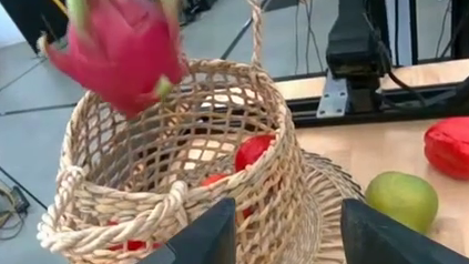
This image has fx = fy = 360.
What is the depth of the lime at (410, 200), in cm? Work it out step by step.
Real size: about 7.6 cm
Edge pixels: (373, 180), (435, 214)
Size in pixels = sqrt((435 - 373)^2 + (214 - 180)^2) = 71 px
Distance = focal length * real size / size in pixels = 360 * 7.6 / 71 = 38.5 cm
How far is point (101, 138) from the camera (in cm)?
49.9
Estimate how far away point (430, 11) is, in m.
2.48
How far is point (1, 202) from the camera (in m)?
2.43
